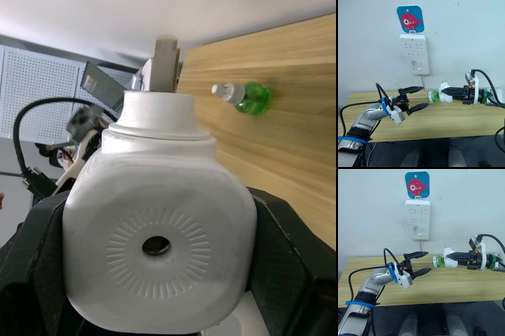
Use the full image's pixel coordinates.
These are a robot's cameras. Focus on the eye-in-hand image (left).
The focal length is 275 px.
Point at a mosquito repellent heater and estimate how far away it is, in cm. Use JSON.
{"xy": [157, 242], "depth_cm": 8.0}
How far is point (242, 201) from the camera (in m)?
0.074
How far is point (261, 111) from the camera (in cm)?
37.7
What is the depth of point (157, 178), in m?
0.071
